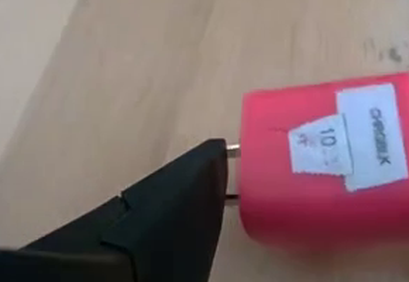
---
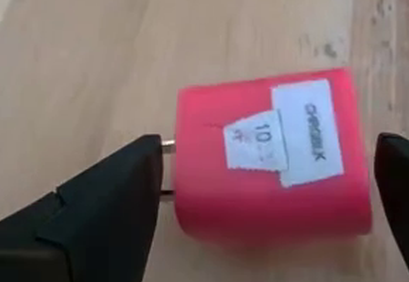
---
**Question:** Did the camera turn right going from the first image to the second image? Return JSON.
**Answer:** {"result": "yes"}

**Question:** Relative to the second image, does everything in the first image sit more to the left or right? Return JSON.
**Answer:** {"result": "right"}

